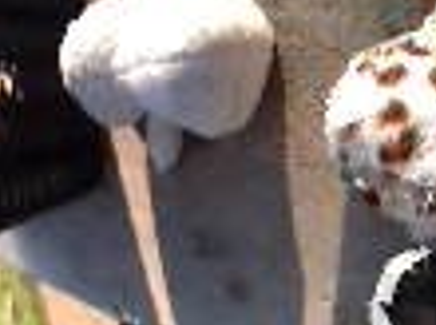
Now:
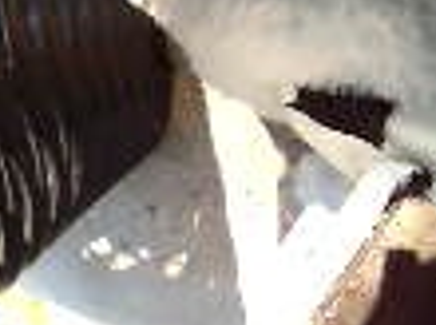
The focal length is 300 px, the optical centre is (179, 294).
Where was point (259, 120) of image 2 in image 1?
[136, 170]
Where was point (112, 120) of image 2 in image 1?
[74, 169]
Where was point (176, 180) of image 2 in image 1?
[110, 198]
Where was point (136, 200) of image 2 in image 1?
[95, 209]
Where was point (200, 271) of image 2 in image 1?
[123, 248]
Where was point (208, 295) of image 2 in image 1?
[128, 263]
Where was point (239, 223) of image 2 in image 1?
[135, 219]
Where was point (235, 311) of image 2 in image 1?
[141, 273]
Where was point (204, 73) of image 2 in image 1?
[116, 151]
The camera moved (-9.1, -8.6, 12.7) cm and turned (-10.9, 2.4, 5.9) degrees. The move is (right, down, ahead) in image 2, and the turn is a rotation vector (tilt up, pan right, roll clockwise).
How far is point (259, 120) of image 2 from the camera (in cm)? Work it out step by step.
Match in image 1: (136, 170)
Lens distortion: too large to triangulate
Depth ≈ 9.9 cm
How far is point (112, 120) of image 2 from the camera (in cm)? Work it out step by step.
Match in image 1: (74, 169)
Lens distortion: too large to triangulate
Depth ≈ 8.2 cm
